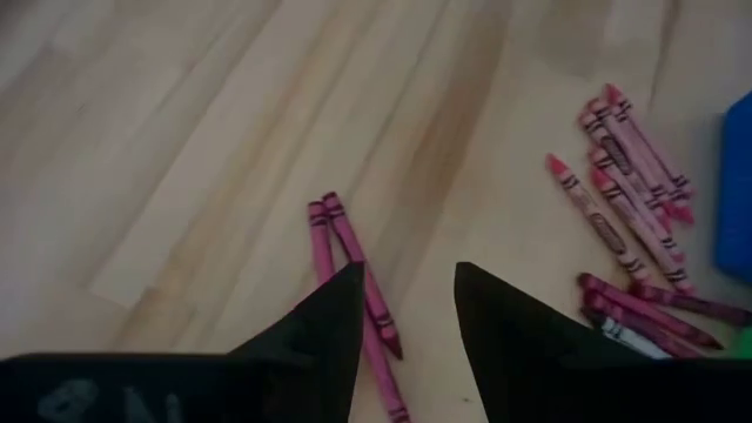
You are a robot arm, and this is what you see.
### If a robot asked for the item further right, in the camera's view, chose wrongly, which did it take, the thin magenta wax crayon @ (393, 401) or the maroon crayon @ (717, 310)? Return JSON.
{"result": "the thin magenta wax crayon"}

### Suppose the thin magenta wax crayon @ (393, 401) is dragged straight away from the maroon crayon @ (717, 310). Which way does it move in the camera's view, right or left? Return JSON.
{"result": "left"}

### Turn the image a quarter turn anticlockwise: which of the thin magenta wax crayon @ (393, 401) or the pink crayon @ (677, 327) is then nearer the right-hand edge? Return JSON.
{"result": "the thin magenta wax crayon"}

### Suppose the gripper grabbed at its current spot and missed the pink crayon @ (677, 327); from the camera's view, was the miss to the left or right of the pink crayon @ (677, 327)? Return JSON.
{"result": "left"}

